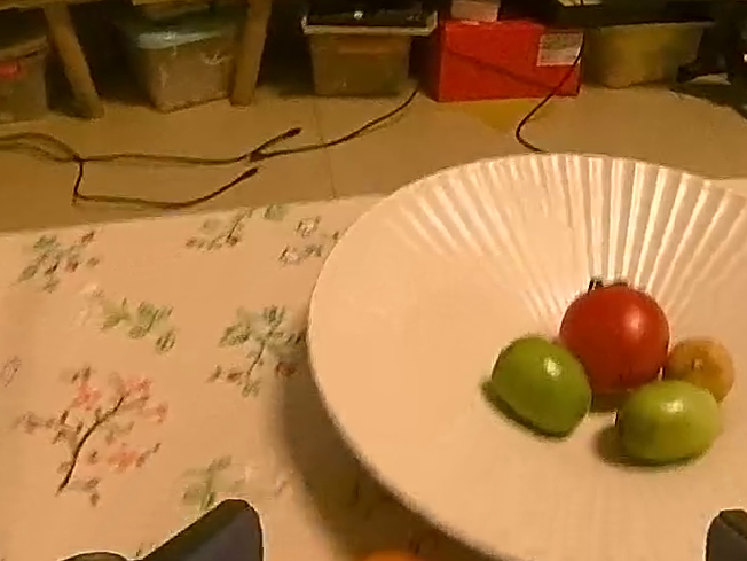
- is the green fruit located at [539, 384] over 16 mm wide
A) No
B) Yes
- B
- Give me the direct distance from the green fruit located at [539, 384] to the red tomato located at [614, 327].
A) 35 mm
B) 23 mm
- A
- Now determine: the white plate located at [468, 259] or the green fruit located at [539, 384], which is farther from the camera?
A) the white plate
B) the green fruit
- A
